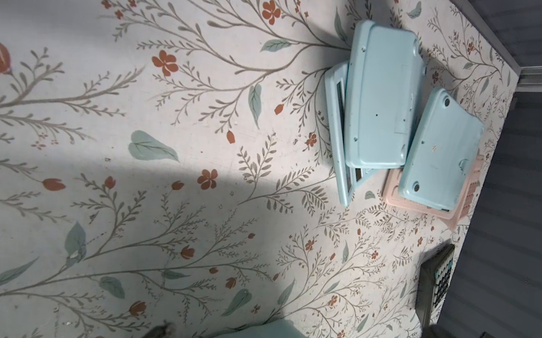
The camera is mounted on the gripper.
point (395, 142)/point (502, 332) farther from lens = Point (502, 332)
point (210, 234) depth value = 223 mm
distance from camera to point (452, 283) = 622 mm
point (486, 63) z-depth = 409 mm
